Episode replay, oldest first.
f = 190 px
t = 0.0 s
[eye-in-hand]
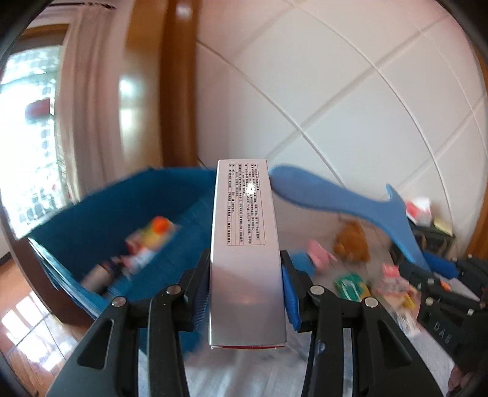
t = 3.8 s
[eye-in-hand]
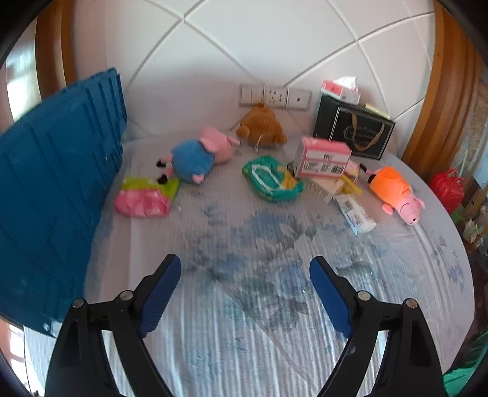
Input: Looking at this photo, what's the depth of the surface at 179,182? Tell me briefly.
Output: That's 16.6 inches.
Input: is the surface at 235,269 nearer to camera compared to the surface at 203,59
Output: Yep.
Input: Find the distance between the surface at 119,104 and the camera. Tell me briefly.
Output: About 14.4 inches from the camera.
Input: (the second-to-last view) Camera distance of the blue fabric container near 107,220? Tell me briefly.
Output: Estimated at 18.5 inches.
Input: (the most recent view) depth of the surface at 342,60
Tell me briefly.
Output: It's about 17.4 inches away.
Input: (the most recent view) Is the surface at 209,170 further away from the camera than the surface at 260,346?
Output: Yep.
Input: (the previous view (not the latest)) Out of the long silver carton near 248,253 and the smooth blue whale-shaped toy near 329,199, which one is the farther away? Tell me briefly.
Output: The smooth blue whale-shaped toy is further.
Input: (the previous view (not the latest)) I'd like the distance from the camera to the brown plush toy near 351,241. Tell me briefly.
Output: It's 22.1 inches away.
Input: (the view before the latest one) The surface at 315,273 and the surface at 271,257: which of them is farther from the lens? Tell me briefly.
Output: the surface at 315,273
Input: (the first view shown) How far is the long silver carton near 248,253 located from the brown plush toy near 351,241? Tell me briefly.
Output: About 23.5 inches.
